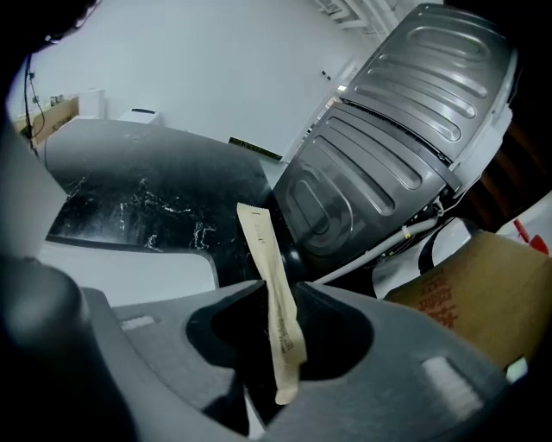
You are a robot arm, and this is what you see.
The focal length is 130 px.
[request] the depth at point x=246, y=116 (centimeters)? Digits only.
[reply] 150.9
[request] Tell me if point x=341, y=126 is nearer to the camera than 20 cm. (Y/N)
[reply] N
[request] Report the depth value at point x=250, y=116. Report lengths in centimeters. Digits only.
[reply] 152.5
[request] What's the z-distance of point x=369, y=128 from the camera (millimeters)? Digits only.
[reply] 311
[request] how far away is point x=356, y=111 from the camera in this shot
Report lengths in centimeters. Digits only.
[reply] 33.9
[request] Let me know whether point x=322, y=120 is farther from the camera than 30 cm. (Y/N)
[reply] Y
